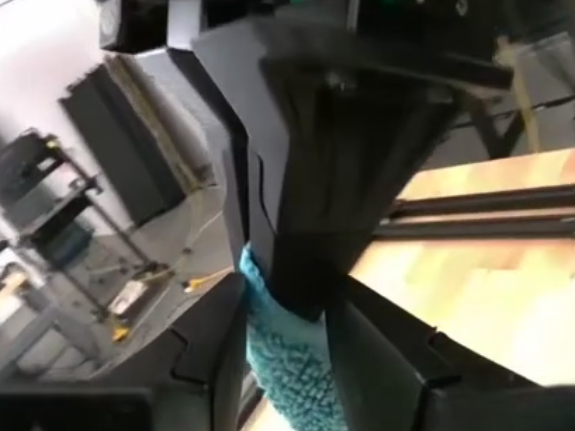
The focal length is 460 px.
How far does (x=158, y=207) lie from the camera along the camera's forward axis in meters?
4.491

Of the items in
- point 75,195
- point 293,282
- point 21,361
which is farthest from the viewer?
point 75,195

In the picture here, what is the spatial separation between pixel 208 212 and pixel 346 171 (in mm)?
4195

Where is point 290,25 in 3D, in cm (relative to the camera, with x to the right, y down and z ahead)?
(0.0, -3.1, 7.4)

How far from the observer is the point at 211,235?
374.8 cm

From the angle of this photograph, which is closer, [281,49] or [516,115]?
[281,49]

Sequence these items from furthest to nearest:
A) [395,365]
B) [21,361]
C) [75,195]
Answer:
[75,195], [21,361], [395,365]

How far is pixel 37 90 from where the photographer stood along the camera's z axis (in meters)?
3.710

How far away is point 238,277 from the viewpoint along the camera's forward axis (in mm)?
98

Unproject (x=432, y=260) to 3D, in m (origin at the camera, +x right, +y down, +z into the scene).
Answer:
(0.197, 0.062, 0.641)

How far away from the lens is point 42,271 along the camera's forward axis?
3.293 meters

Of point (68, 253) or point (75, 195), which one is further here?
point (68, 253)

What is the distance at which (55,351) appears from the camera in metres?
2.939

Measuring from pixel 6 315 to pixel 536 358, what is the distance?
3330 mm

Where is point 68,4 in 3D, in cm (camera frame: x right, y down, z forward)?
(-190.1, -183.0, 376.7)

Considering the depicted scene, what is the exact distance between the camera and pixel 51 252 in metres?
3.299

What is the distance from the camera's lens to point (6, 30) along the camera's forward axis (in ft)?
11.534

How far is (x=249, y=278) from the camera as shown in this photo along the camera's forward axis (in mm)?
103

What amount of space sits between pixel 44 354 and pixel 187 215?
1943mm

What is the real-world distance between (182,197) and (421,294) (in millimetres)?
4263

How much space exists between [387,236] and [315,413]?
64.0 centimetres

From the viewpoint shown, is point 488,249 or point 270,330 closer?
point 270,330

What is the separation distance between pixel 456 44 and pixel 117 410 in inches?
3.08
